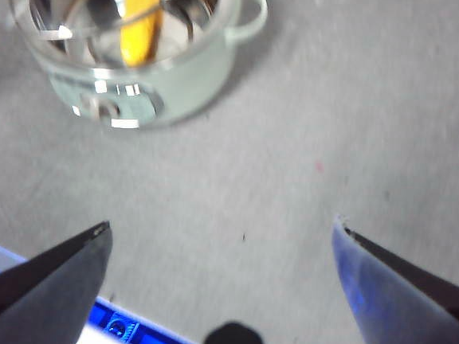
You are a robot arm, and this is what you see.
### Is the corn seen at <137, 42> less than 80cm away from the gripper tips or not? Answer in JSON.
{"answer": true}

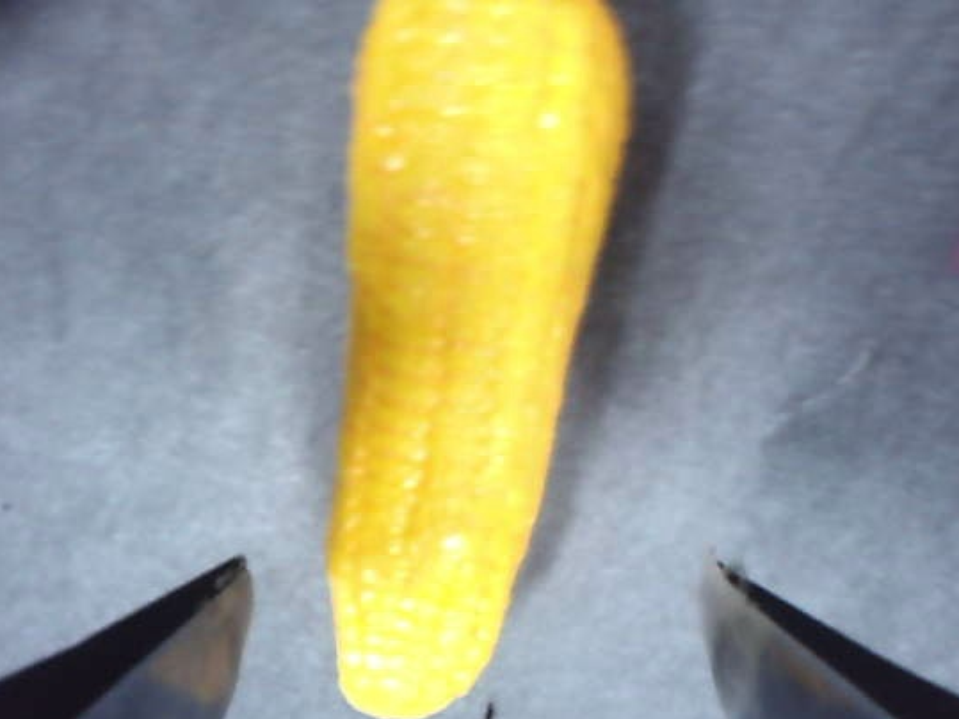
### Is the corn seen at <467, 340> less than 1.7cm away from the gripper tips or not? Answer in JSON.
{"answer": false}

